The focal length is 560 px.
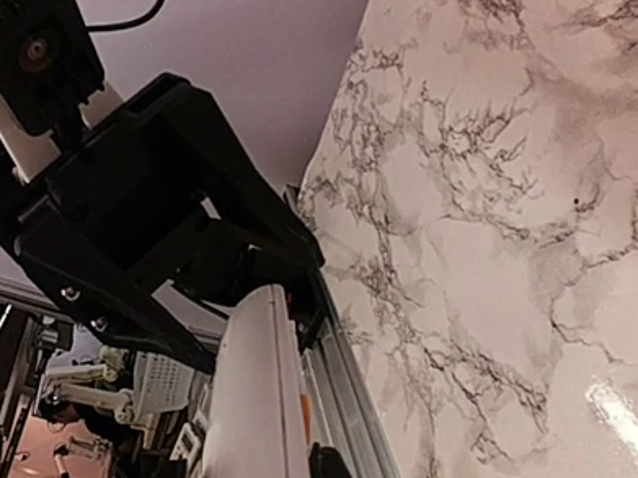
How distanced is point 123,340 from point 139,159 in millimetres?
70

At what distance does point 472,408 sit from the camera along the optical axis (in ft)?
1.011

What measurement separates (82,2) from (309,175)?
1.261 feet

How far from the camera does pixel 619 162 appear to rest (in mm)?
245

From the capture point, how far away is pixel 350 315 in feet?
1.664

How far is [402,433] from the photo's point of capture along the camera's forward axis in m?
0.368

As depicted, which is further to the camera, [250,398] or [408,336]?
[408,336]

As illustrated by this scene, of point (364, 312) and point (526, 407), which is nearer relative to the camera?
point (526, 407)

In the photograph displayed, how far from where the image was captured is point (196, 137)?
194 millimetres

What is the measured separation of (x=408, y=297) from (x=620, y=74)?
0.729 ft

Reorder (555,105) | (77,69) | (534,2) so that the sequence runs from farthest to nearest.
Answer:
1. (534,2)
2. (555,105)
3. (77,69)

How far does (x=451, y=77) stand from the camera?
42.8 cm

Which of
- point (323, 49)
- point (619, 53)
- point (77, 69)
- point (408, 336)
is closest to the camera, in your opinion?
point (77, 69)

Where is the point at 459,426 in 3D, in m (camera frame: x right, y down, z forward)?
(0.084, 0.109, 0.313)

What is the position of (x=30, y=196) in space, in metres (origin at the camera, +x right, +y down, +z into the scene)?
(-0.107, -0.015, 0.190)

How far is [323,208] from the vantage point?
0.652 meters

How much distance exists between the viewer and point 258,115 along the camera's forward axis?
2.519 ft

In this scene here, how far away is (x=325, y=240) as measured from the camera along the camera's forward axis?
61.8cm

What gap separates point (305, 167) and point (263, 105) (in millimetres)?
114

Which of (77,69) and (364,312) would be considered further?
(364,312)

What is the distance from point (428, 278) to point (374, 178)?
0.165m

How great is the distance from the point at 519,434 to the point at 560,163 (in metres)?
0.142

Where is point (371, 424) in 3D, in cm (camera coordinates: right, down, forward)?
(4.2, 14.0, 41.0)
